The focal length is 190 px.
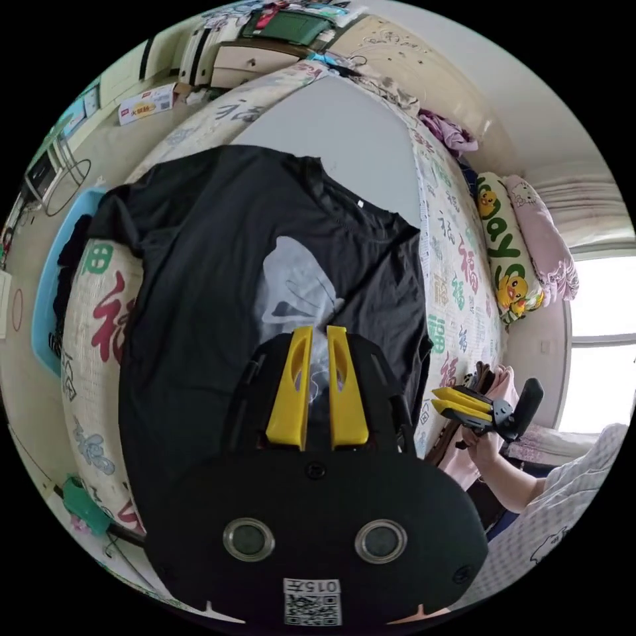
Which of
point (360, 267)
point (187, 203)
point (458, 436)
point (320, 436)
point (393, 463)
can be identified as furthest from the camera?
point (458, 436)

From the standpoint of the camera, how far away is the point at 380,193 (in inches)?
12.94

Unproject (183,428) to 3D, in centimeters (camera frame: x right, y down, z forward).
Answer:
(-15.7, 11.8, 15.6)

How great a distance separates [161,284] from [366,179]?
0.41 m

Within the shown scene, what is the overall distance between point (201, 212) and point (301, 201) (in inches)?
5.56

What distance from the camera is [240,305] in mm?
200

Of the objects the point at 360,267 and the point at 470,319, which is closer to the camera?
the point at 360,267

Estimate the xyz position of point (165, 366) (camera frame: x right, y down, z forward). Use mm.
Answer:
(-168, 46, 156)

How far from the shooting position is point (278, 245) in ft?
0.74

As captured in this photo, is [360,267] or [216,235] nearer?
[216,235]

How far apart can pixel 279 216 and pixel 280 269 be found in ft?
0.25

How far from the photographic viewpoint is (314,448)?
0.23 metres

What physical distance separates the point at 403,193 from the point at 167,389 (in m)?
0.59

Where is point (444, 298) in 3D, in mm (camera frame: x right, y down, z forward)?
(331, -70, 430)

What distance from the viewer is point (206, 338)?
180 mm

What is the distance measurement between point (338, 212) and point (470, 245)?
729 mm

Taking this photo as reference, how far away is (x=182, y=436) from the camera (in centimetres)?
15.4

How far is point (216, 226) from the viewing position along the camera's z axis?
186 mm

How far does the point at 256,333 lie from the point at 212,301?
2.46 inches

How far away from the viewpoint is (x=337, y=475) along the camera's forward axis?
0.04 m

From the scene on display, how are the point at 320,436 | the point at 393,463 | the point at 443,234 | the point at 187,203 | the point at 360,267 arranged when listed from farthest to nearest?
the point at 443,234
the point at 360,267
the point at 320,436
the point at 187,203
the point at 393,463

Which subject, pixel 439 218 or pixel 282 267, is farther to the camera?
pixel 439 218

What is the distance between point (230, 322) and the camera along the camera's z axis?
0.637 ft
